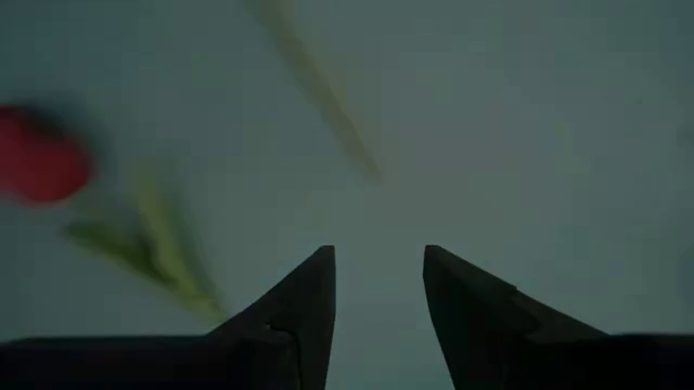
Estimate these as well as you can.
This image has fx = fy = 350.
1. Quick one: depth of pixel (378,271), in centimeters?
26.8
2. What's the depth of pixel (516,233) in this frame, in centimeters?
29.9
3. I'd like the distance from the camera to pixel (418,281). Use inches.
11.2
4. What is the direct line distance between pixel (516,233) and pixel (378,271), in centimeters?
12.7
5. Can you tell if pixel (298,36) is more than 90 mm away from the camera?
Yes.
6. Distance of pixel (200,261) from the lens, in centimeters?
21.9
